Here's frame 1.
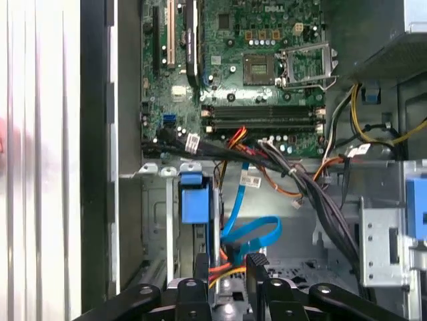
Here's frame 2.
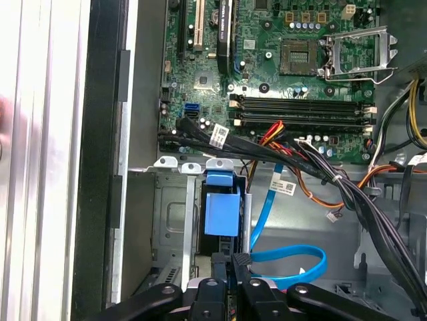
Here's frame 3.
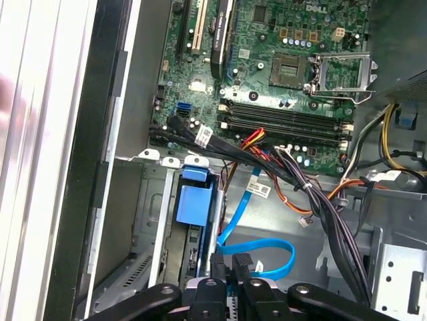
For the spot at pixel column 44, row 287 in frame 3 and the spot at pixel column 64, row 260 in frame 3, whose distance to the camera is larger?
The spot at pixel column 44, row 287 in frame 3.
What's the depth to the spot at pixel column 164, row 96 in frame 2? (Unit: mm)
307 mm.
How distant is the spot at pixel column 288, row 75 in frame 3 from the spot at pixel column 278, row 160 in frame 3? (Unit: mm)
120 mm.
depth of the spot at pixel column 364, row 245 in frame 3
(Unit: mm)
320 mm.
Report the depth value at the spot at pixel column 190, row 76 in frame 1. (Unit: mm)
294 mm.
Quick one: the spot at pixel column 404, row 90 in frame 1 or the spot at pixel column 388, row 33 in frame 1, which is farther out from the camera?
The spot at pixel column 404, row 90 in frame 1.
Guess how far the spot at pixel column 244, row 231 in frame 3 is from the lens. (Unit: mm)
341 mm.
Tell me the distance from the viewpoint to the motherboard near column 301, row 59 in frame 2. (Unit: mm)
305 mm.
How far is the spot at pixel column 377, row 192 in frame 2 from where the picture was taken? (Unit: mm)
266 mm.
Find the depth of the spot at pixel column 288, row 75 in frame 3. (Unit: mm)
327 mm.
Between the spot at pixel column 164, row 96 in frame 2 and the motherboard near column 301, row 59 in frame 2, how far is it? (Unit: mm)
163 mm.
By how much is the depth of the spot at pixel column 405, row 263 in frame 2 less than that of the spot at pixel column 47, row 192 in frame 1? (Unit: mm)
179 mm.
